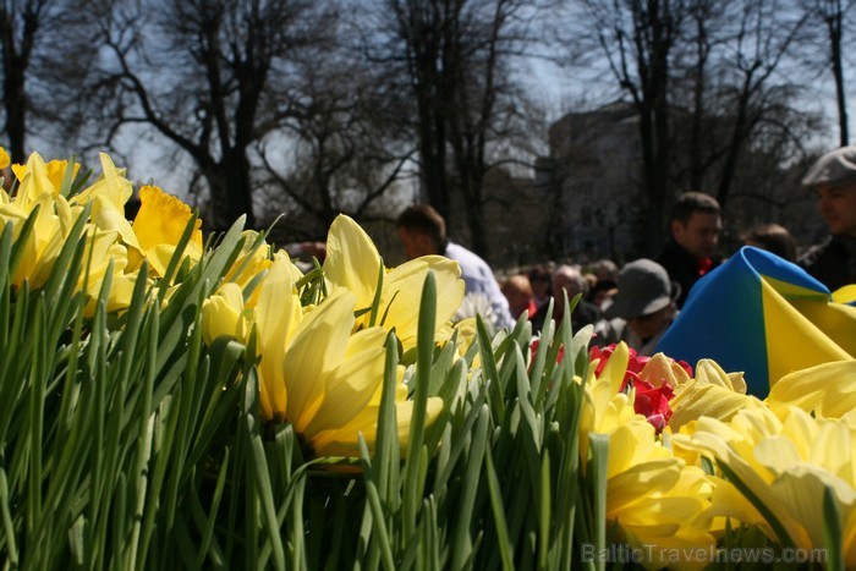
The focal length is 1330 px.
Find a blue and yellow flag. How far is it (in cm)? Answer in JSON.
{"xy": [762, 319], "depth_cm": 240.7}
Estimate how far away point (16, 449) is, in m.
1.842
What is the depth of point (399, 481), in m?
1.853
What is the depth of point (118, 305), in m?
1.974
